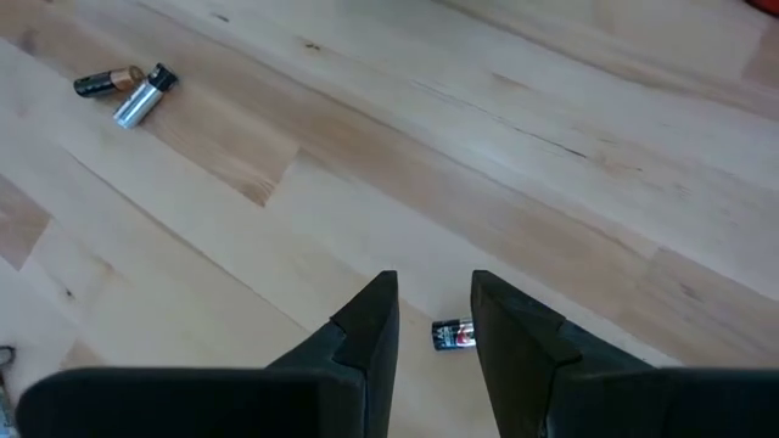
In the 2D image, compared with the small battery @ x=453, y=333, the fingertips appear higher.
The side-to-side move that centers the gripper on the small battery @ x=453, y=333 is 1.8 cm to the right.
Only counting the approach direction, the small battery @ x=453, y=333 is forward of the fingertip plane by 6.4 cm.
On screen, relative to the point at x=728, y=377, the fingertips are higher.
